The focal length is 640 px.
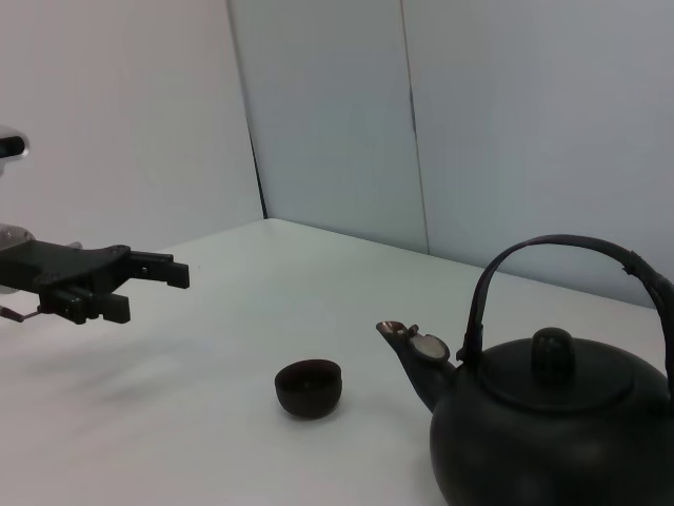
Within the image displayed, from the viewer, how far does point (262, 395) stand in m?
0.53

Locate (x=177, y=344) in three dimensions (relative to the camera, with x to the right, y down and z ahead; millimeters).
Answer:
(-170, 91, 653)

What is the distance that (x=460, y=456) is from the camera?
1.061ft

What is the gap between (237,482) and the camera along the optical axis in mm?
423

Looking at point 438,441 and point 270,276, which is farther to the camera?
point 270,276

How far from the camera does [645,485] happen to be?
291mm

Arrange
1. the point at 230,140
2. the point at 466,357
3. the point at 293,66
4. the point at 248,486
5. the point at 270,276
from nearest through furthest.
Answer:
1. the point at 466,357
2. the point at 248,486
3. the point at 270,276
4. the point at 293,66
5. the point at 230,140

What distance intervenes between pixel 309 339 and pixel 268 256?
0.31 m

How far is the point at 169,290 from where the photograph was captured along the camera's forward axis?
821mm

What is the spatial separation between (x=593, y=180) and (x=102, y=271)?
17.70 inches

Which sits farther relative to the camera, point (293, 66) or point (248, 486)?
point (293, 66)

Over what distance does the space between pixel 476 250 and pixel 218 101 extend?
20.46 inches

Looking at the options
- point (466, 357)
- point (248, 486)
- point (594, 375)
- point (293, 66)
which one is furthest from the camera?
point (293, 66)

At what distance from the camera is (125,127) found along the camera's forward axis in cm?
95.7

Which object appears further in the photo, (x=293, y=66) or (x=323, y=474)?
(x=293, y=66)

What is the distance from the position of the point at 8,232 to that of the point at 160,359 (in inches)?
7.04

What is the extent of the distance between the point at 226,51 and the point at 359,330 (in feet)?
1.99

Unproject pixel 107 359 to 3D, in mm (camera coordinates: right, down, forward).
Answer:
(-235, 105, 638)

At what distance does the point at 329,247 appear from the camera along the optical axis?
3.002ft

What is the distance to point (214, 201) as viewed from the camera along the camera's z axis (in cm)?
107.1

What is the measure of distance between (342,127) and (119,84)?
0.34m

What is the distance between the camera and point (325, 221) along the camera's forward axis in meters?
1.00

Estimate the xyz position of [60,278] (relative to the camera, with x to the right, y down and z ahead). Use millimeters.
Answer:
(-227, 19, 514)
